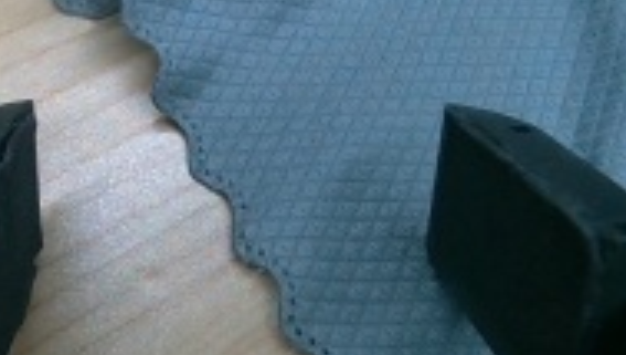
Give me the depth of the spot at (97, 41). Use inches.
4.7
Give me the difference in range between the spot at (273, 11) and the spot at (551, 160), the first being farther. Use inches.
1.8
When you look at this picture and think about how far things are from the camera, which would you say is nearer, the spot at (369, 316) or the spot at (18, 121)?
spot at (18, 121)
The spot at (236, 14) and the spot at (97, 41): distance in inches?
1.0
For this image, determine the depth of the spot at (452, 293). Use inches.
3.8
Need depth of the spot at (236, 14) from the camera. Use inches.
4.9
